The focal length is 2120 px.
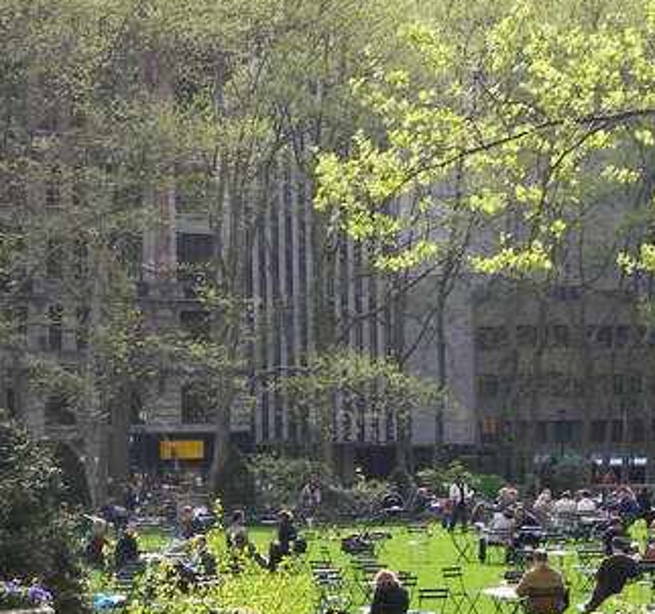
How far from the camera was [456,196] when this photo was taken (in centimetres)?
6864

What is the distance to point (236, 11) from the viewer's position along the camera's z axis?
5996cm

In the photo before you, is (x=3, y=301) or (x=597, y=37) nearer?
(x=597, y=37)

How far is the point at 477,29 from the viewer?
65.1 metres

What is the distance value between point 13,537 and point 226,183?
191 ft

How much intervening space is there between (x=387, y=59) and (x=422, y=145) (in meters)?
48.2

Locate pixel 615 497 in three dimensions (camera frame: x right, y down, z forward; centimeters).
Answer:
(897, 592, 6560)

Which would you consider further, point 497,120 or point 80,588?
point 497,120

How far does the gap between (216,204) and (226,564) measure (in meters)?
48.0

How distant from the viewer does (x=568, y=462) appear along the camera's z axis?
3037 inches

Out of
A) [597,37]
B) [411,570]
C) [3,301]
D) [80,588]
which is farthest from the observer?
[3,301]

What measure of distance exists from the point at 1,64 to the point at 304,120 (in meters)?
13.5

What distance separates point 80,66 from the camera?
58.9m

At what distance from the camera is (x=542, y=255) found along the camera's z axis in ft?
62.2

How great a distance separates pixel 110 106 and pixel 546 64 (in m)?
43.2

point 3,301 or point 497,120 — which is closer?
point 497,120

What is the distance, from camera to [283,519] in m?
42.6

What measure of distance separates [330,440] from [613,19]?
19897 millimetres

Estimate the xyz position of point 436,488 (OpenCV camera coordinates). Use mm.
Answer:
(3746, 6269, 72725)

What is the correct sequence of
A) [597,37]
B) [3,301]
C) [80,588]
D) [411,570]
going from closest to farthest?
[80,588] < [597,37] < [411,570] < [3,301]

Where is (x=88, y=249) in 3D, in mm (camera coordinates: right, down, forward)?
(-7334, -1773, 65490)

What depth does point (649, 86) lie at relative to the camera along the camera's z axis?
20.6m

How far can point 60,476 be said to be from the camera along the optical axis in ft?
47.1
